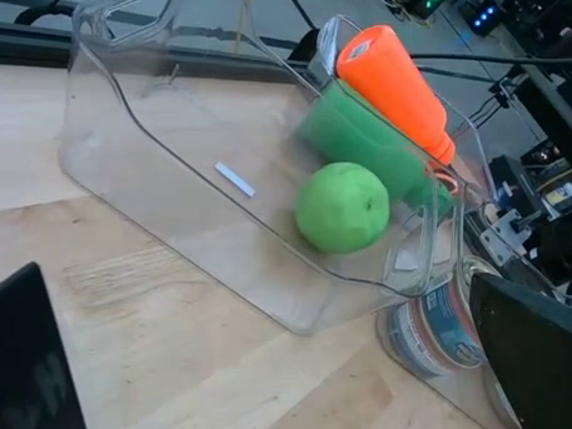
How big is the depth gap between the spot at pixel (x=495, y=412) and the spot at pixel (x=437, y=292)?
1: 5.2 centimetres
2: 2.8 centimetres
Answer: 1
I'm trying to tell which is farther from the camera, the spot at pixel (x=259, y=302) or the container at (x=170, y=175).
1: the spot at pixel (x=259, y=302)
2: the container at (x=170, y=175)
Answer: 1
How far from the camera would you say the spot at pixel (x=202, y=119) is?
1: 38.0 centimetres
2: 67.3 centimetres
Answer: 1
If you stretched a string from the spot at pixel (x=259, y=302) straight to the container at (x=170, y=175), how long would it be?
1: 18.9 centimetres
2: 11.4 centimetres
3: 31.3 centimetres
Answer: 2
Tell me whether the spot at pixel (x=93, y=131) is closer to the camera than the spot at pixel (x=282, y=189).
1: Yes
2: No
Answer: 1
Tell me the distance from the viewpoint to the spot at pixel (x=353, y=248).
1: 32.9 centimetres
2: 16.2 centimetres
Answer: 1
